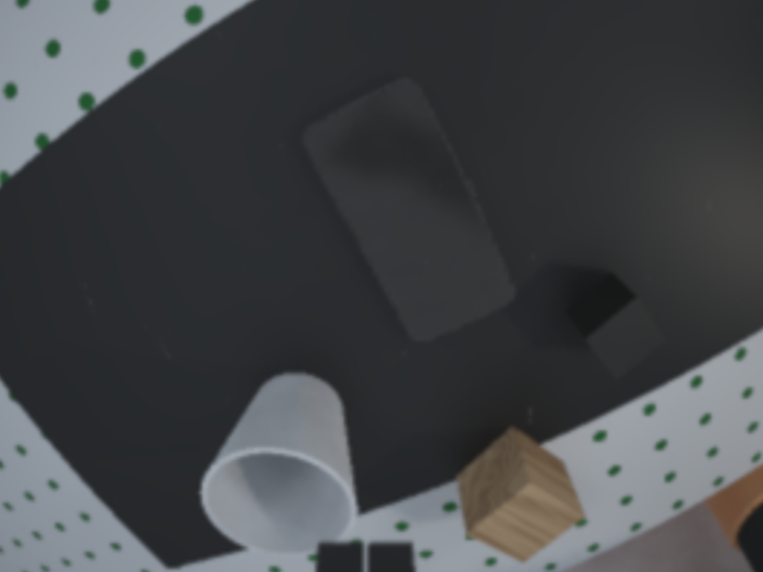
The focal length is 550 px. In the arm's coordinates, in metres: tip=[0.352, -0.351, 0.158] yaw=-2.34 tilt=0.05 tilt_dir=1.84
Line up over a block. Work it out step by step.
Block: at (518, 498)
Where the gripper would land: (372, 241)
Gap right in the image ≈ 0.090 m
Gap up in the image ≈ -0.149 m
Image right, in the arm's axes = (cos(yaw), sin(yaw)) = (cos(-2.34), sin(-2.34)) = (-0.696, -0.718)
Image up, in the arm's axes = (-sin(yaw), cos(yaw)) = (0.718, -0.696)
Move = gap right * image right + gap up * image up = 0.090 * (-0.696, -0.718) + (-0.149) * (0.718, -0.696) = (-0.170, 0.039) m
Goal = tip + move = (0.352, -0.351) + (-0.170, 0.039) = (0.182, -0.312) m
Length of the move = sqrt((-0.170)^2 + 0.039^2) = 0.174 m
Lined up before moving (within 0.02 m)? 0.174 >= 0.02, so no
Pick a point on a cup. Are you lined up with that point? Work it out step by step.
Cup: at (284, 486)
Where the gripper would land: (372, 241)
Gap right in the image ≈ -0.056 m
Gap up in the image ≈ -0.152 m
Image right, in the arm's axes = (cos(yaw), sin(yaw)) = (cos(-2.34), sin(-2.34)) = (-0.696, -0.718)
Image up, in the arm's axes = (-sin(yaw), cos(yaw)) = (0.718, -0.696)
Move = gap right * image right + gap up * image up = -0.056 * (-0.696, -0.718) + (-0.152) * (0.718, -0.696) = (-0.070, 0.146) m
Goal = tip + move = (0.352, -0.351) + (-0.070, 0.146) = (0.282, -0.205) m
Length of the move = sqrt((-0.070)^2 + 0.146^2) = 0.162 m
Lined up (within 0.02 m)? 0.162 >= 0.02, so no
